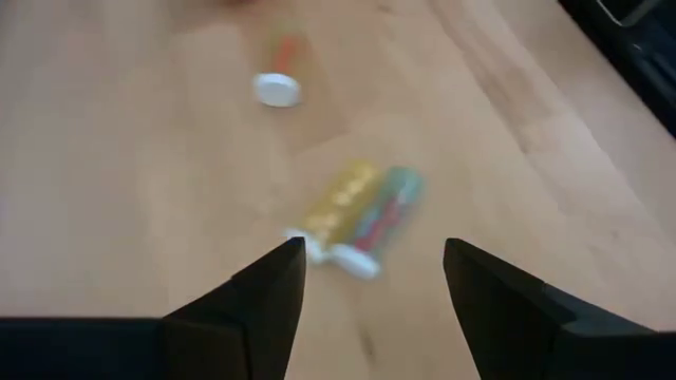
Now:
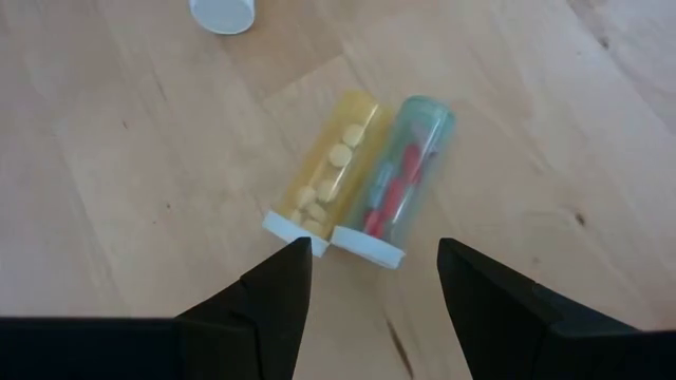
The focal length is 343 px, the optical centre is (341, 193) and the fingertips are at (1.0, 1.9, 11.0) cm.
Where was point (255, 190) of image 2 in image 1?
[278, 214]
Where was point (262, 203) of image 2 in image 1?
[282, 224]
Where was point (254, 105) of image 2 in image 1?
[287, 158]
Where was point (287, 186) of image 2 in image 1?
[303, 214]
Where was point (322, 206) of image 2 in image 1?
[325, 230]
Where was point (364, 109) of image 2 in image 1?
[362, 170]
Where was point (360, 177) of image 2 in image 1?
[354, 216]
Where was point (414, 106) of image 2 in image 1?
[396, 172]
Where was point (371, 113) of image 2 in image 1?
[366, 174]
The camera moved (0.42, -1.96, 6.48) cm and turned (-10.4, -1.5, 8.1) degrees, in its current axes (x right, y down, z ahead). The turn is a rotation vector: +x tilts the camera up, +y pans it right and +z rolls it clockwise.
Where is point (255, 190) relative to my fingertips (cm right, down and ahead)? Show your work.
Match in image 1: (278, 214)
Lens distortion: small
Without the rotation = (278, 214) rotated by (10.4, 1.5, -8.1) degrees = (286, 160)
Parallax in x = 286 - 255 = 31 px
Pixels from centre = 286 - 341 = -55 px
Depth = (focal length × move right - pixels from centre × move ahead) / parallax = (343 × 0.42 - (-55) × 6.48) / 31 = (144.06 - (-356.4)) / 31 = 500.46 / 31 = 16.1 cm
Right of the camera = (x - centre x) × depth / focal length = (255 - 341) × 16.1 / 343 = -4.0 cm
Down from the camera = (y - centre y) × depth / focal length = (190 - 193) × 16.1 / 343 = -0.1 cm
From the fingertips = (right, down, depth) - fingertips = (-4.0, -0.1, 16.1) - (1.0, 1.9, 11.0) = (-5.0, -2.0, 5.1) cm
Between the fingers? no
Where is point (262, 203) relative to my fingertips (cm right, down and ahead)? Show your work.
Match in image 1: (282, 224)
Lens distortion: small
Without the rotation = (282, 224) rotated by (10.4, 1.5, -8.1) degrees = (292, 169)
Parallax in y = 169 - 203 = -34 px
Pixels from centre = 169 - 193 = -24 px
Depth = (focal length × move down - pixels from centre × move ahead) / parallax = (343 × (-1.96) - (-24) × 6.48) / (-34) = (-672.28 - (-155.52)) / (-34) = -516.76 / (-34) = 15.2 cm
Right of the camera = (x - centre x) × depth / focal length = (262 - 341) × 15.2 / 343 = -3.5 cm
Down from the camera = (y - centre y) × depth / focal length = (203 - 193) × 15.2 / 343 = 0.4 cm
From the fingertips = (right, down, depth) - fingertips = (-3.5, 0.4, 15.2) - (1.0, 1.9, 11.0) = (-4.5, -1.5, 4.2) cm
Between the fingers? no
